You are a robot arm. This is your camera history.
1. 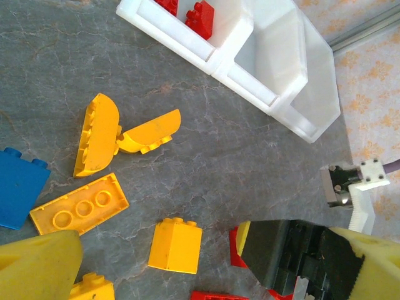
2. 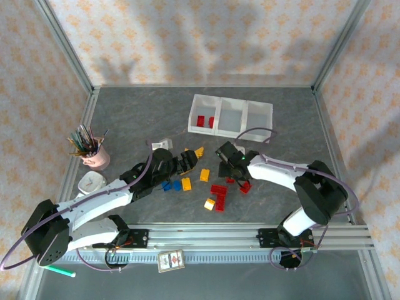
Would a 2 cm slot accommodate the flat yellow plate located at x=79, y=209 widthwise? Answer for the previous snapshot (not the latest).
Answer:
nope
